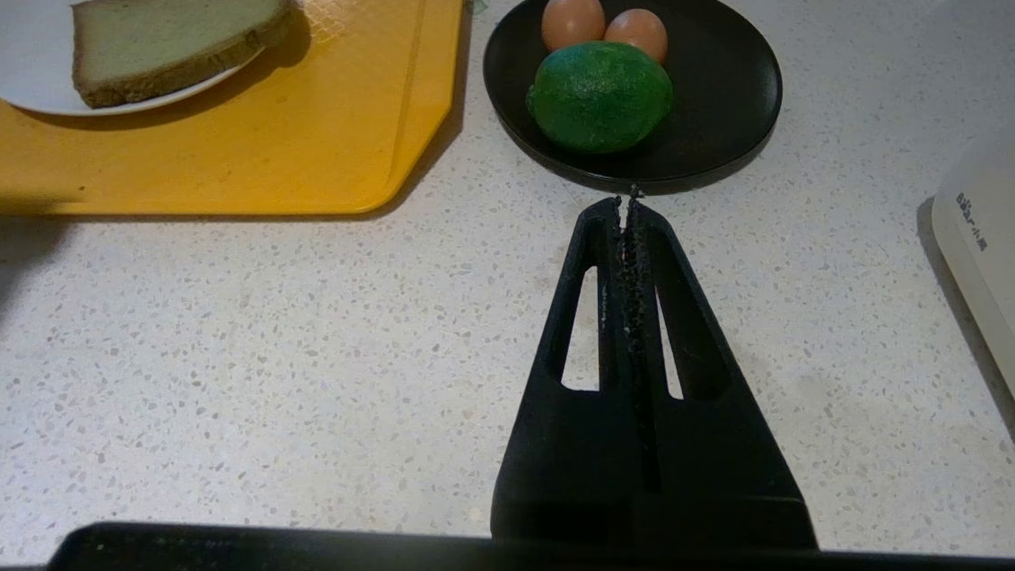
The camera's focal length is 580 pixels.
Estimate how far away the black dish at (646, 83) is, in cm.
38.6
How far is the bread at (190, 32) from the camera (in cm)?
34.2
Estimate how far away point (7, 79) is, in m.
0.357
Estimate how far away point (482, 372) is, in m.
0.293
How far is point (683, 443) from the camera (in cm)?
7.7
